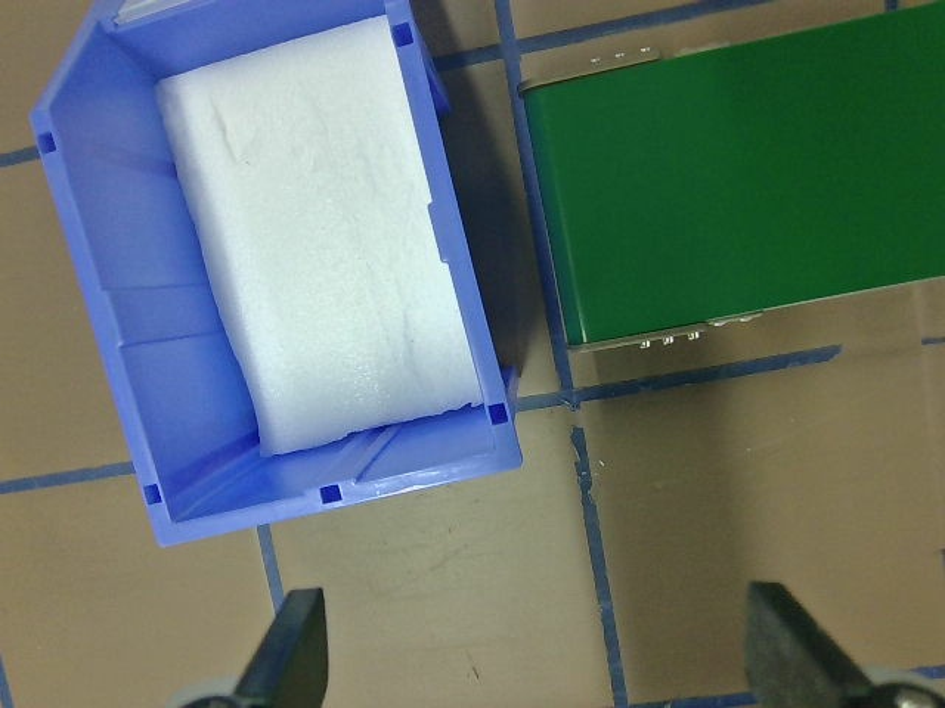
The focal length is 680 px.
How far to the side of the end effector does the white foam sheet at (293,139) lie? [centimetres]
Left 13.3 cm
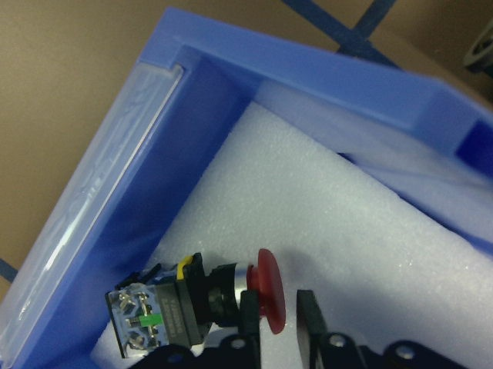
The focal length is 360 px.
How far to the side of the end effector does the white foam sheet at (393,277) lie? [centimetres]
Right 6.2 cm
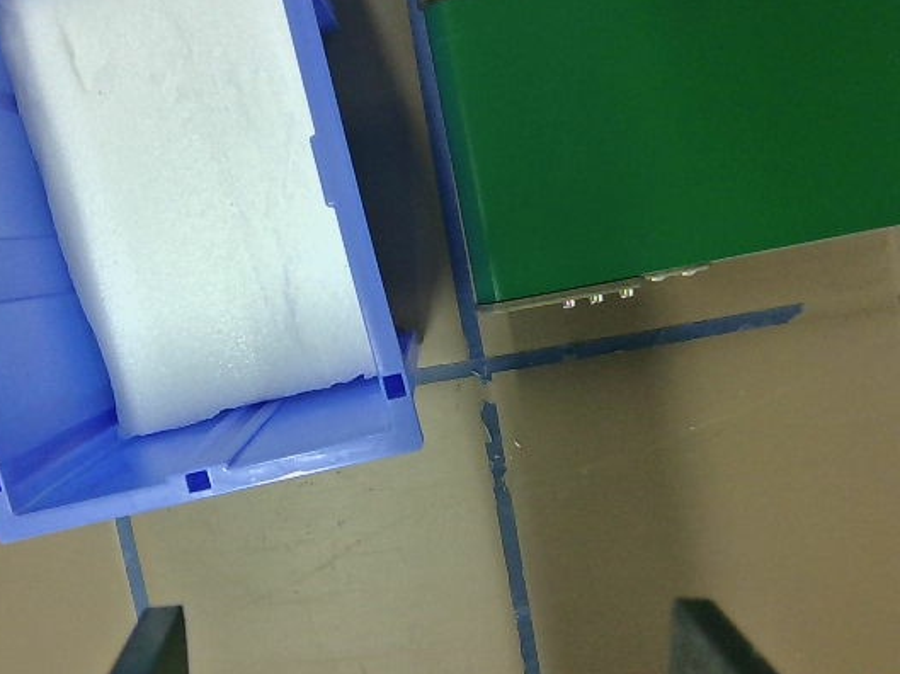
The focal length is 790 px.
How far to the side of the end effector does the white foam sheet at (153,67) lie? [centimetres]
Left 12.7 cm
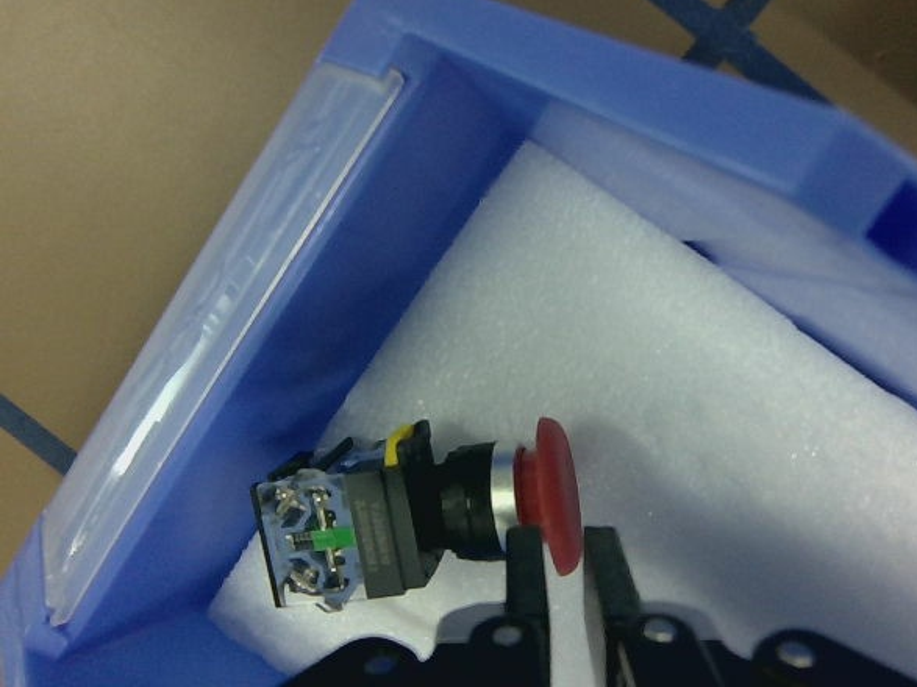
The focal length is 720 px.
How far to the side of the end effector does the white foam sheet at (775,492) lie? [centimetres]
Right 6.2 cm
